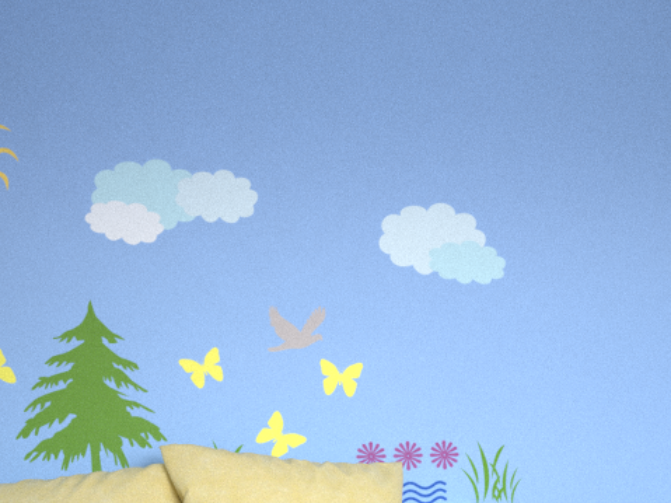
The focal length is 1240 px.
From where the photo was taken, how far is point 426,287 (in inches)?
127

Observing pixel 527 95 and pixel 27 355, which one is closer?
pixel 27 355

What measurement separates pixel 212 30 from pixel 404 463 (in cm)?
120

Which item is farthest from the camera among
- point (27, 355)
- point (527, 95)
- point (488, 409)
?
point (527, 95)

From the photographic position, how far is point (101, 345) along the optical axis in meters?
3.04

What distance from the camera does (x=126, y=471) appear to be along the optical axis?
2.78 m

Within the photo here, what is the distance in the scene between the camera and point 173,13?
10.7 ft

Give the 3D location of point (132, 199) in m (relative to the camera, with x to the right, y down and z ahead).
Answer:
(-0.50, -0.12, 3.14)

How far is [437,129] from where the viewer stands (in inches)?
132

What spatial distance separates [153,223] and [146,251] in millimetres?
73

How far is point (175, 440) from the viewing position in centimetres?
302

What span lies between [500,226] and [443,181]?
7.6 inches

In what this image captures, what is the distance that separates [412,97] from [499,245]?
0.45 meters

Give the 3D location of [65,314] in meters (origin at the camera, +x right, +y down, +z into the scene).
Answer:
(-0.65, 0.15, 3.04)

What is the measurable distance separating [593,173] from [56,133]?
55.5 inches

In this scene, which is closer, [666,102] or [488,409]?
[488,409]

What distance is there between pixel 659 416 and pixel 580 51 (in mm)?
1028

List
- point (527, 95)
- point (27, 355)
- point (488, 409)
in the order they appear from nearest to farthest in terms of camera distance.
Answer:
point (27, 355), point (488, 409), point (527, 95)

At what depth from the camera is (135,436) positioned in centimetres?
301

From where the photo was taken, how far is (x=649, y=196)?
11.2ft

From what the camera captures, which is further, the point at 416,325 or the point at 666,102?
the point at 666,102

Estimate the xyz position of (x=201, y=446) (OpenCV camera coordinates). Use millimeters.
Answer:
(-306, 441, 2810)

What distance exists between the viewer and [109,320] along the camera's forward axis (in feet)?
10.0
